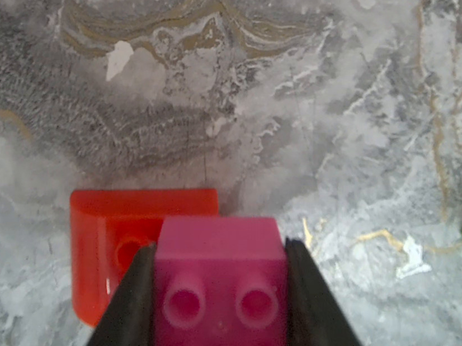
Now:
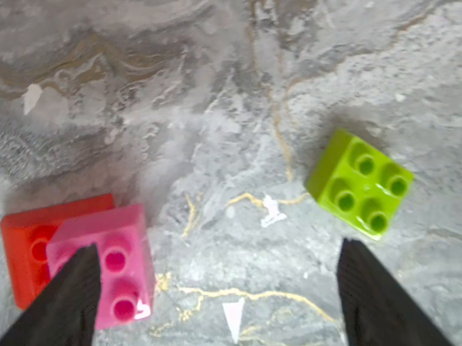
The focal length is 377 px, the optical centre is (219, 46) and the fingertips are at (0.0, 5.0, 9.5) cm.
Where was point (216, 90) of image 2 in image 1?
[363, 86]
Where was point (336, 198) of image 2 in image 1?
out of view
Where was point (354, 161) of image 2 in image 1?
out of view
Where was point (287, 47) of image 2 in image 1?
out of view
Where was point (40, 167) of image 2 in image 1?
[118, 153]
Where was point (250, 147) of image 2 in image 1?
[397, 169]
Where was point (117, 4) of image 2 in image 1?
out of view
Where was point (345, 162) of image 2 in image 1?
out of view
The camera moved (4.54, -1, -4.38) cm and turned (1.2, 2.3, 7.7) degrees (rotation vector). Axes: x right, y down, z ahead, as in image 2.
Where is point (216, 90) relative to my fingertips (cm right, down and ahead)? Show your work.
In image 1: (363, 86)
Lens distortion: small
With the camera's turn undone = (363, 86) rotated by (-1.2, -2.3, -7.7) degrees = (351, 75)
Disparity in x = 351 − 216 = 135 px
Pixels from centre = 351 − 219 = 132 px
Depth = (focal length × move right − pixels from centre × move ahead) / disparity = (377 × 4.54 − 132 × (-4.38)) / 135 = (1711.58 − (-578.16)) / 135 = 2289.74 / 135 = 17.0 cm
Right of the camera = (x − centre x) × depth / focal length = (216 − 219) × 17.0 / 377 = -0.1 cm
Down from the camera = (y − centre y) × depth / focal length = (90 − 46) × 17.0 / 377 = 2.0 cm
Offset = (right, down, depth) − fingertips = (-0.1, 2.0, 17.0) − (0.0, 5.0, 9.5) = (-0.1, -3.0, 7.5) cm
If I closed now, would that point be between the fingertips? no
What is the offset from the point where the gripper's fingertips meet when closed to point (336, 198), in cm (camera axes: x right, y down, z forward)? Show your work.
In image 1: out of view, so can't triangulate
Depth ≈ 15.3 cm
Right of the camera ≈ 4.8 cm
Down from the camera ≈ 5.8 cm
Offset = (right, down, depth) − fingertips = (4.8, 5.8, 15.3) − (0.0, 5.0, 9.5) = (4.8, 0.8, 5.8) cm
If I closed now, would that point be between the fingertips? no
